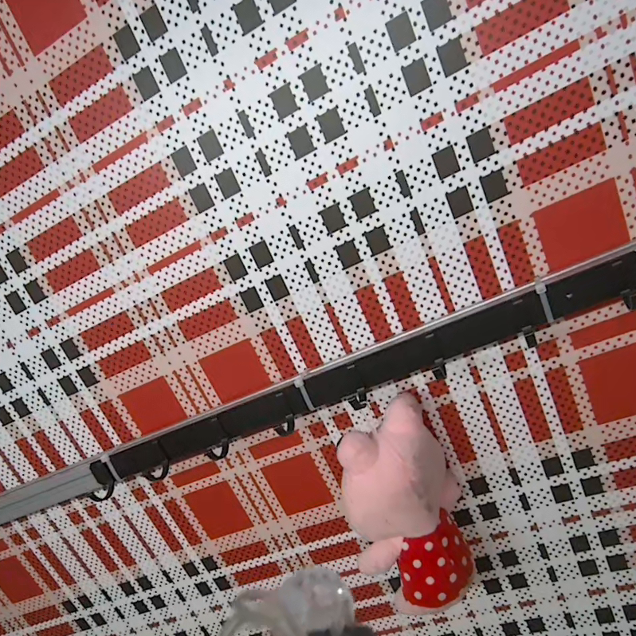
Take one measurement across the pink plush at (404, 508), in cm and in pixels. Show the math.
Physical span ≈ 17.6 cm
Edges: (380, 426), (434, 610)
Apparent span = √((434 − 380)² + (610 − 426)²) = 192 px
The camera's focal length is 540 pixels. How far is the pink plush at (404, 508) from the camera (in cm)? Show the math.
Depth = focal length × physical span ÷ apparent span = 540 × 17.6 ÷ 192 = 49.5 cm
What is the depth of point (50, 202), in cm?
54.5
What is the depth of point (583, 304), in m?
0.452
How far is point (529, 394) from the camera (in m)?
0.536
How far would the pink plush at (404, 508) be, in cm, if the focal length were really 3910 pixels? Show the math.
Depth = focal length × physical span ÷ apparent span = 3910 × 17.6 ÷ 192 = 358.4 cm
